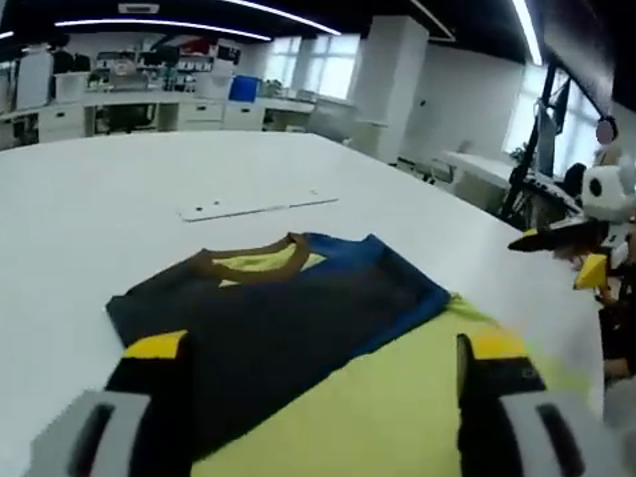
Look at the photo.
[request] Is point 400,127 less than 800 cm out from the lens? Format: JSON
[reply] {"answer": true}
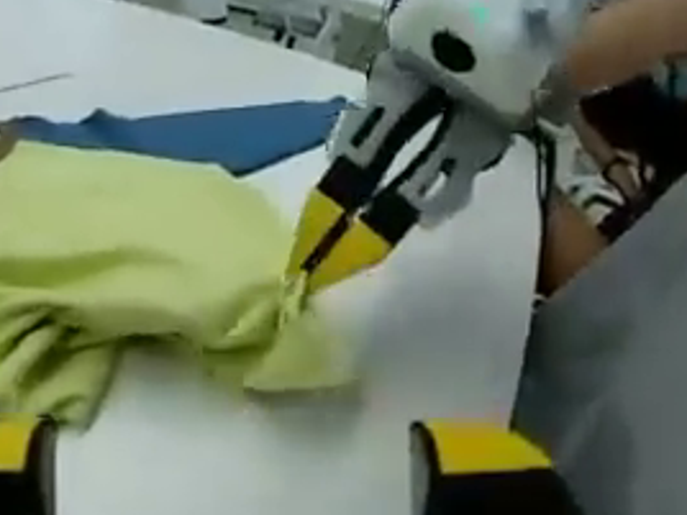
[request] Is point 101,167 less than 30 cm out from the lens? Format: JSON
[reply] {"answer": false}
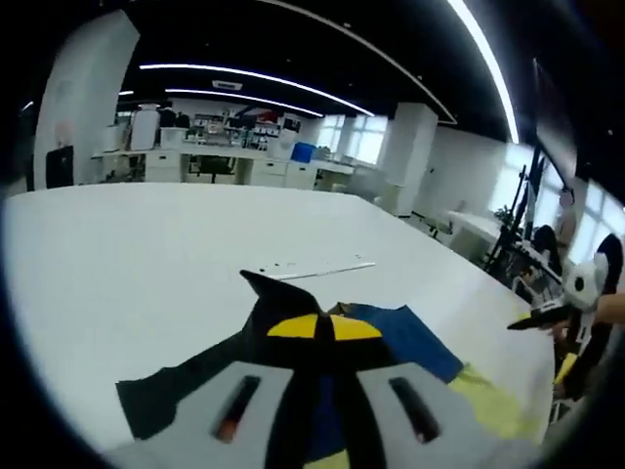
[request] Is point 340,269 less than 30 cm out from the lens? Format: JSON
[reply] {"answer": false}
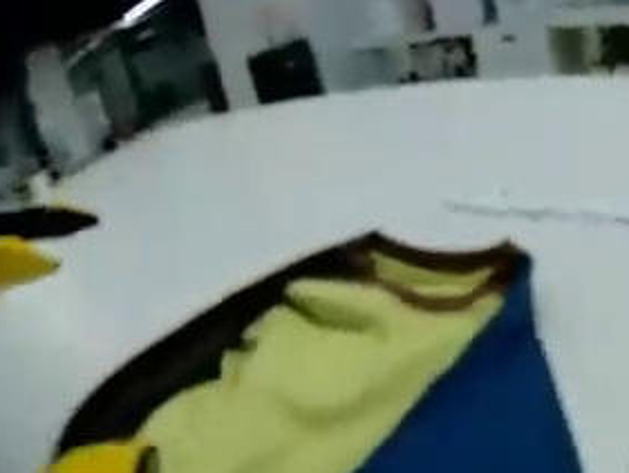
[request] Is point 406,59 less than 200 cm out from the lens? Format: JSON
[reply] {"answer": false}
